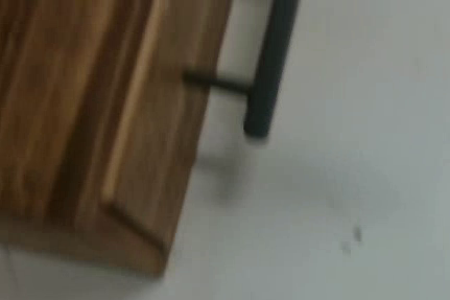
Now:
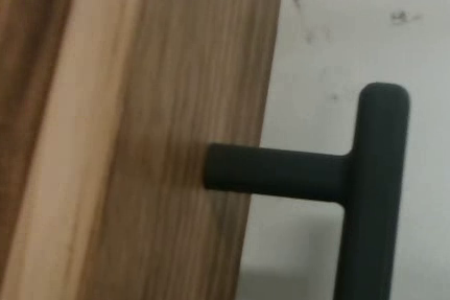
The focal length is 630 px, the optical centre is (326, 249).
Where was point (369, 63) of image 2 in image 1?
out of view
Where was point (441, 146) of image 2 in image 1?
out of view
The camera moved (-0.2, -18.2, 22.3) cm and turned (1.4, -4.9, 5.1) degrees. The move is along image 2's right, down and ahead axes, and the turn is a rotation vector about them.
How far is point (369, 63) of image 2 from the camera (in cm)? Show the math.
In image 1: out of view, so can't triangulate
Depth: about 26.5 cm
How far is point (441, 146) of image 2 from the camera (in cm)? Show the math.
In image 1: out of view, so can't triangulate
Depth: about 25.3 cm
